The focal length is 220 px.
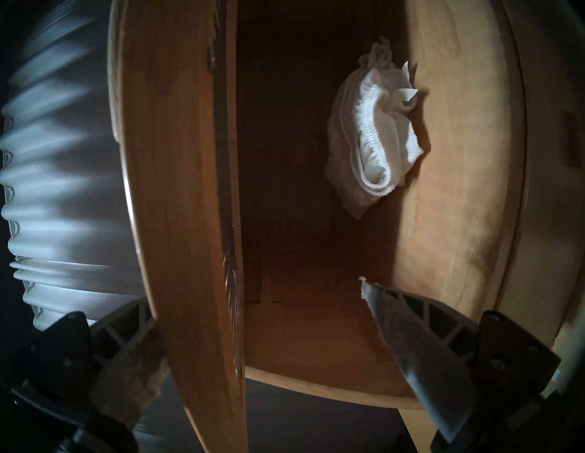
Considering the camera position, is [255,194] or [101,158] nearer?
[255,194]

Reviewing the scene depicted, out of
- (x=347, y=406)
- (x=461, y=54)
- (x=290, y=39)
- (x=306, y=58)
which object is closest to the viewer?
(x=461, y=54)

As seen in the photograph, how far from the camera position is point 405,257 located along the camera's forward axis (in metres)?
0.202

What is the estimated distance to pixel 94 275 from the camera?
968 mm

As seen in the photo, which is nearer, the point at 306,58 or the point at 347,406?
the point at 306,58

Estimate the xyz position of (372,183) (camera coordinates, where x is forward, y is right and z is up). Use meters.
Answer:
(0.191, 0.073, 0.036)

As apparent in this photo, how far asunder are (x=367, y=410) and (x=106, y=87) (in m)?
2.176

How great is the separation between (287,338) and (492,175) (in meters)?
0.201

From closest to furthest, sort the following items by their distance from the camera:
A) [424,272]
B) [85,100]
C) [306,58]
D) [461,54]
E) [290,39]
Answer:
[461,54] → [424,272] → [290,39] → [306,58] → [85,100]

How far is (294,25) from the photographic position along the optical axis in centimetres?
29.0

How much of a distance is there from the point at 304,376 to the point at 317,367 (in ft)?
0.046

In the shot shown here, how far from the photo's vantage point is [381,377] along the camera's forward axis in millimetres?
157

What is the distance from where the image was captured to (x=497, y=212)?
0.106m

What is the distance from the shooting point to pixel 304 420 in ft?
3.720

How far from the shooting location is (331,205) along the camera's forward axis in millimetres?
449

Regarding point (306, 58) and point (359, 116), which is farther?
point (306, 58)

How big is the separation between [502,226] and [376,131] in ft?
0.353

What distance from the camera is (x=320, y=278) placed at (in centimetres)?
31.2

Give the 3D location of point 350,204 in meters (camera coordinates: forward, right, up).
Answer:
(0.285, 0.080, 0.028)

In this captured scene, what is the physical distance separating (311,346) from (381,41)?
1.022ft

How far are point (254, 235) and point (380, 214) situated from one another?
0.918 ft

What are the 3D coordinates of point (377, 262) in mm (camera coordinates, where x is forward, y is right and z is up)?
(260, 105, -44)

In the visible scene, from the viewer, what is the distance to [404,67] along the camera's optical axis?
171 mm
